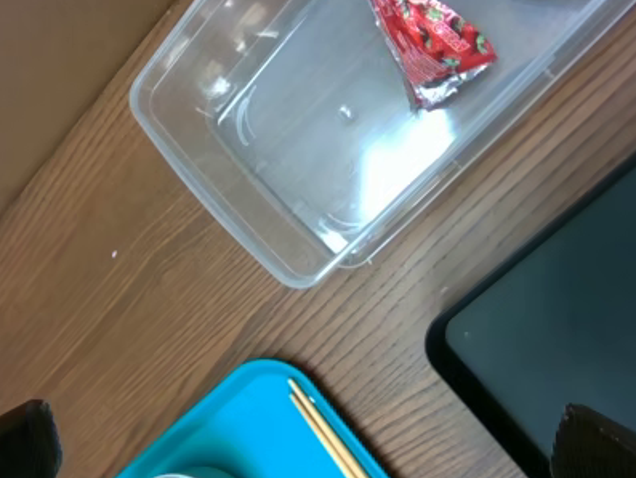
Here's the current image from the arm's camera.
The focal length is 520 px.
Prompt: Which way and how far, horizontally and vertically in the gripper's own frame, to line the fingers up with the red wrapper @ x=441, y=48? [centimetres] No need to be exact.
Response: right 9 centimetres / up 4 centimetres

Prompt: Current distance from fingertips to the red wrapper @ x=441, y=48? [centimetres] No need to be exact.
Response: 33 centimetres

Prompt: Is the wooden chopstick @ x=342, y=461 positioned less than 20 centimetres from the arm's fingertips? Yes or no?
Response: no

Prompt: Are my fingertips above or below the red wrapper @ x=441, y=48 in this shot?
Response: below

